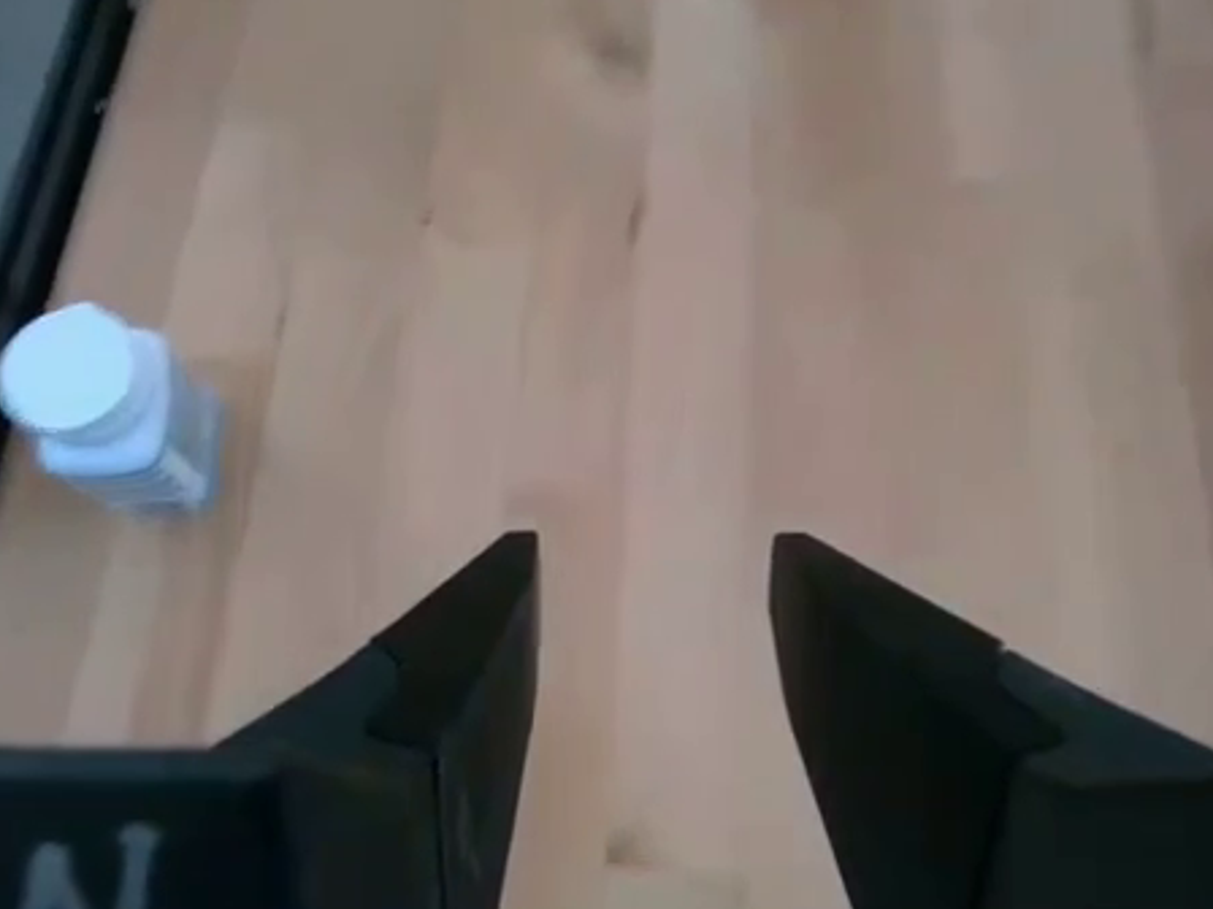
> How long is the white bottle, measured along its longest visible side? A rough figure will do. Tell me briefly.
Taking its longest dimension, the white bottle measures about 0.08 meters.
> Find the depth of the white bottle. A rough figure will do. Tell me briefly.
The white bottle is at a depth of 0.26 meters.
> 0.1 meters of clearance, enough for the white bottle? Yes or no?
yes
